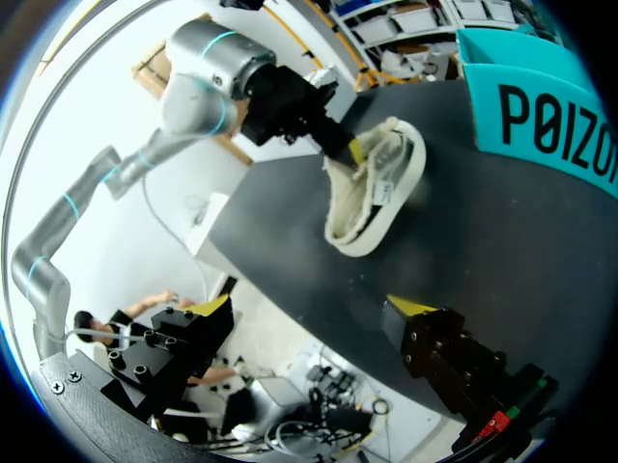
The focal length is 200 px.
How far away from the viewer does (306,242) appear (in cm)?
37.8

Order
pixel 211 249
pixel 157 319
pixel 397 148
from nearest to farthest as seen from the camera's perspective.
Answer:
pixel 157 319
pixel 397 148
pixel 211 249

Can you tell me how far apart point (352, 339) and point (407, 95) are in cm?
57.0

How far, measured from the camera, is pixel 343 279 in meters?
0.29

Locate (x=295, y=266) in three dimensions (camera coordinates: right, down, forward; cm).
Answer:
(-2.3, 6.9, 36.4)

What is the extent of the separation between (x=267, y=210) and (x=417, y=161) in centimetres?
37.7

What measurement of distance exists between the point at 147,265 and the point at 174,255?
0.27 m

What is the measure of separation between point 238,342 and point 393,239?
5.392ft

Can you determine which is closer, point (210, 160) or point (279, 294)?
point (279, 294)

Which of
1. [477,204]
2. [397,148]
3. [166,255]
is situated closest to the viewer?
[477,204]

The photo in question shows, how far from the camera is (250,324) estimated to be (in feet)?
4.76

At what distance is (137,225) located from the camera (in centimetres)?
114.7

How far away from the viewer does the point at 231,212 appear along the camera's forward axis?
0.68 metres

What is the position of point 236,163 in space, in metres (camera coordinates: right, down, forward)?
(-0.585, -0.524, 1.525)

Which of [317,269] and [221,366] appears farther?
[221,366]

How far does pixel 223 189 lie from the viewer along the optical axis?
1527 millimetres

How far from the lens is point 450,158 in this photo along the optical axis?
0.27 m

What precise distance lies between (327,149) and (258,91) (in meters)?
0.12

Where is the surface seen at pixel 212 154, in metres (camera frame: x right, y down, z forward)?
(-0.743, -0.572, 1.398)

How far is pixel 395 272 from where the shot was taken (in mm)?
247

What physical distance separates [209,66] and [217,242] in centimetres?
55.3

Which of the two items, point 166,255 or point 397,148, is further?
point 166,255

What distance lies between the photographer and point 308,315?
295mm
